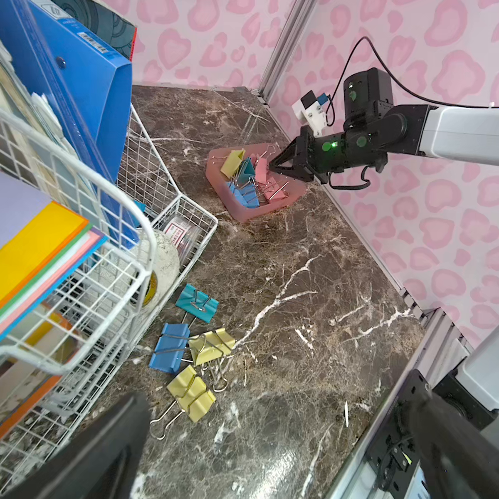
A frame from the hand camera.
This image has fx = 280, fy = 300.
Along the tool axis, the marble sits beyond the tool tip by 316 millimetres.
The gripper's remaining advance to be level with the blue binder clip at 170,347 is 183 millimetres.
The left-right offset of the marble with respect to the end effector is 66 millimetres right.
The side of the gripper that the blue binder clip at 170,347 is on is the left.
